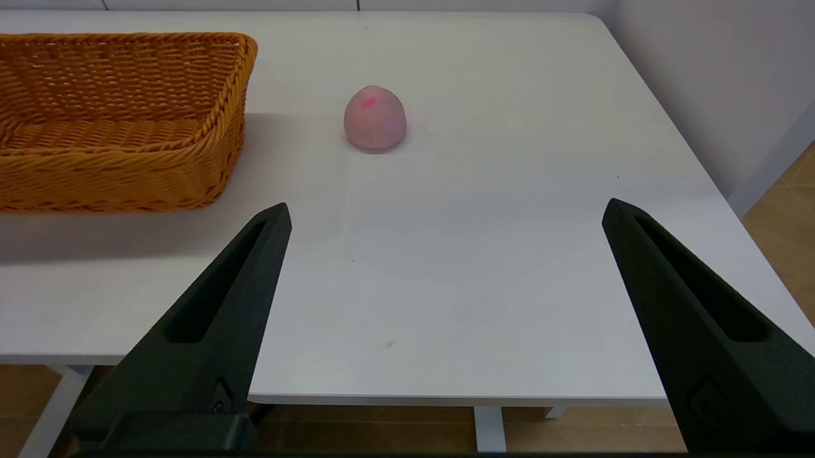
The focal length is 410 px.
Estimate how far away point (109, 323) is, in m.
0.288
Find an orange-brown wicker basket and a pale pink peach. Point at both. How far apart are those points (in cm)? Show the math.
Orange-brown wicker basket: pixel (114, 121), depth ≈ 44.1 cm
Pale pink peach: pixel (375, 117), depth ≈ 38.2 cm
Offset in the image plane ≈ 28.8 cm
Depth offset = 44.1 − 38.2 = 5.9 cm
Total distance = √(offset in the image plane² + depth offset²) = √(28.8² + 5.9²) = 29.4 cm
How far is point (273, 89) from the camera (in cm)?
49.4
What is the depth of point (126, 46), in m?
0.394
